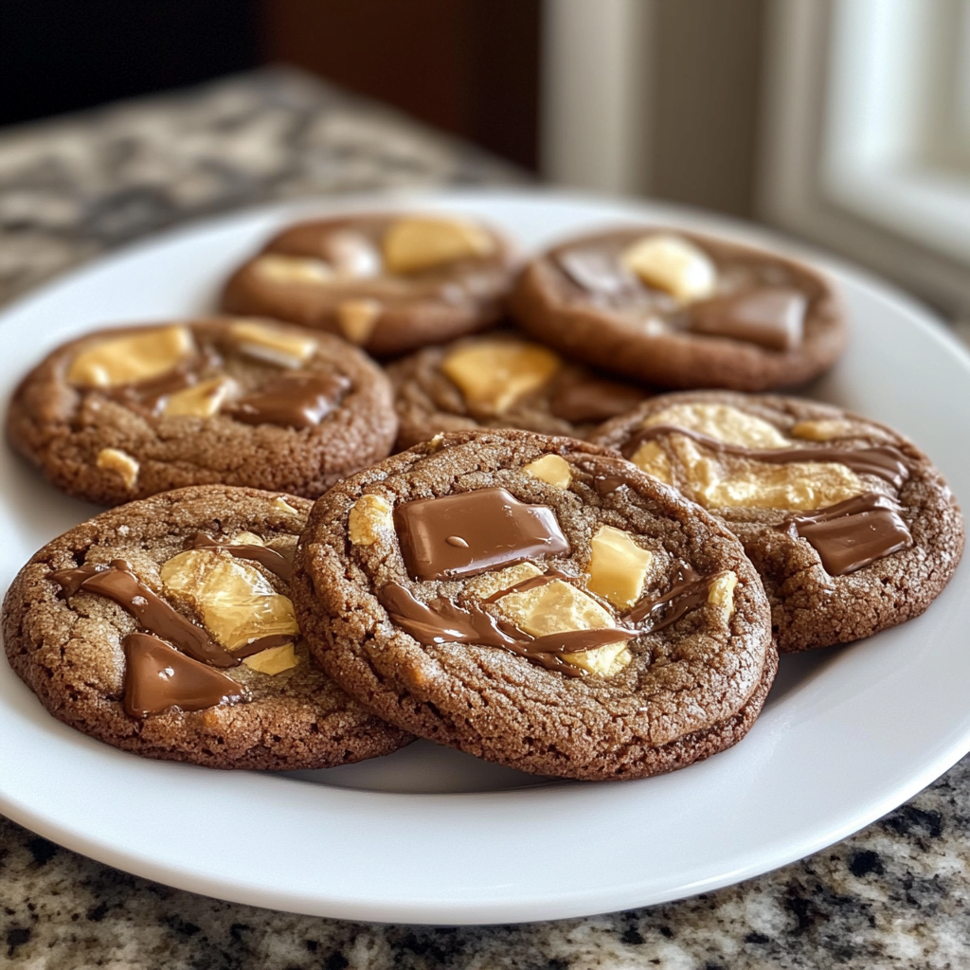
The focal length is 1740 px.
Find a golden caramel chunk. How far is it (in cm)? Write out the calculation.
Location: (782, 487)
Endpoints: (697, 493), (860, 481)
Size in pixels = √((860 - 697)² + (493 - 481)²) = 163 px
Actual size ≈ 3.1 cm
Depth = focal length × actual size / size in pixels = 1740 × 3.1 / 163 = 33.1 cm
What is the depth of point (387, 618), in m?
0.285
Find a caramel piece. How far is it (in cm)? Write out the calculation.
Location: (131, 358)
Endpoints: (67, 375), (193, 340)
Size in pixels = √((193 - 67)² + (375 - 340)²) = 131 px
Actual size ≈ 2.8 cm
Depth = focal length × actual size / size in pixels = 1740 × 2.8 / 131 = 37.2 cm
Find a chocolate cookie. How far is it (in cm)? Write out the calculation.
Location: (537, 605)
Endpoints: (300, 539), (774, 672)
Size in pixels = √((774 - 300)² + (672 - 539)²) = 492 px
Actual size ≈ 8.2 cm
Depth = focal length × actual size / size in pixels = 1740 × 8.2 / 492 = 29.0 cm
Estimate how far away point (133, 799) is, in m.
0.276
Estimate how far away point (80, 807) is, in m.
0.274
